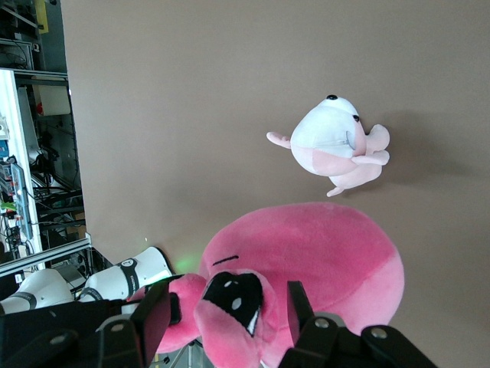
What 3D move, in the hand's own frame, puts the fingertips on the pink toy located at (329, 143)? 12.0 cm to the right, 8.7 cm up, 23.1 cm forward
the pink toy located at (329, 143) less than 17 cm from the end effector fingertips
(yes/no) No
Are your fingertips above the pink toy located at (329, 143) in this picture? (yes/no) No
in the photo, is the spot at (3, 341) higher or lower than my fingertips Lower
